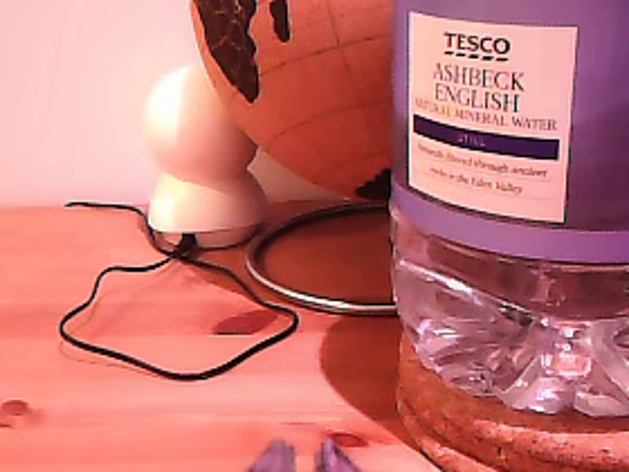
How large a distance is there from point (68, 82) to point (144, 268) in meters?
0.159

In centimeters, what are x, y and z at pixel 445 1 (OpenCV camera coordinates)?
(4.5, -8.1, 35.5)

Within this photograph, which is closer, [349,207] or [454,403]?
[454,403]

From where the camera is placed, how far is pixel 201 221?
0.667 metres

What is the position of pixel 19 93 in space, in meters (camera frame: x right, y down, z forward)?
(-0.210, -0.102, 0.725)

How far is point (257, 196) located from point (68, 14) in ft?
0.596

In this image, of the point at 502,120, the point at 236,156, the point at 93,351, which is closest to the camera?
the point at 502,120

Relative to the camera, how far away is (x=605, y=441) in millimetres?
404

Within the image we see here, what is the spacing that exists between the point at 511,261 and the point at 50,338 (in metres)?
0.296

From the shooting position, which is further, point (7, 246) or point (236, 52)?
point (7, 246)

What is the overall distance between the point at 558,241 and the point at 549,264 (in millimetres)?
11

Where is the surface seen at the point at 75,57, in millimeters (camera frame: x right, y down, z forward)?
(-168, -126, 715)

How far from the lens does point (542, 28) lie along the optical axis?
345 millimetres

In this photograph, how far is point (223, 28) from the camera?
20.05 inches

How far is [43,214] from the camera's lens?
761 millimetres

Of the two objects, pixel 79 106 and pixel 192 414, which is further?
pixel 79 106

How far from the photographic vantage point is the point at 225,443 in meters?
0.469

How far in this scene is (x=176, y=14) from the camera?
0.703 metres

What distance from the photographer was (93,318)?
59.4cm

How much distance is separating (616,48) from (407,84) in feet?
0.249

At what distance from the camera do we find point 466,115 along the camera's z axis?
364 millimetres

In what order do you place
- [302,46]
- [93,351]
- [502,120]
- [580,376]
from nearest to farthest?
[502,120], [580,376], [302,46], [93,351]
